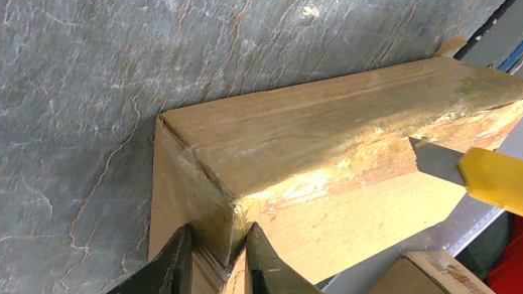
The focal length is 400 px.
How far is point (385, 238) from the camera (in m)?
0.218
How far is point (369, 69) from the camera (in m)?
0.195
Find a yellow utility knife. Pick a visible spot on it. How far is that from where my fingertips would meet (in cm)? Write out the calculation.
Where the fingertips would meet: pixel (217, 232), depth: about 14.9 cm
Yellow utility knife: pixel (501, 180), depth: about 13.5 cm
Ahead = object depth - fingertip depth = 13.5 - 14.9 = -1.4 cm
Right of the fingertips: about 9.9 cm
Down from the fingertips: about -1.9 cm
Straight-line distance = sqrt(ahead^2 + right^2 + down^2) = sqrt((-1.4)^2 + 9.9^2 + (-1.9)^2) = 10.2 cm
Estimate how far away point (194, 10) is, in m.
0.123
